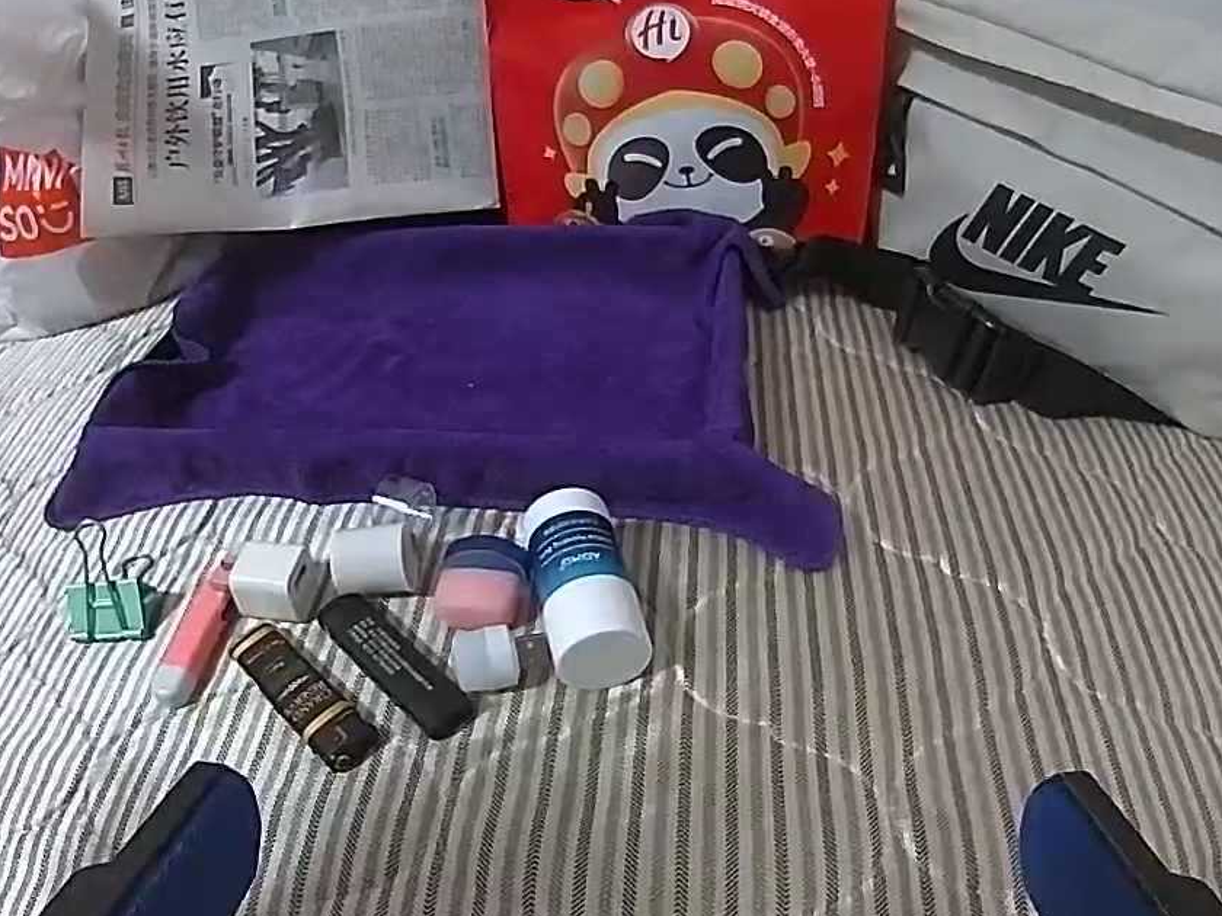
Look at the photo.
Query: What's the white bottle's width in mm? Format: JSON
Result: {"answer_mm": 34}
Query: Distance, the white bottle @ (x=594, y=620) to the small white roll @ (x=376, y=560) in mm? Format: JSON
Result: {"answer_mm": 99}
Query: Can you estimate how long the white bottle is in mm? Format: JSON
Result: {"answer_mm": 81}
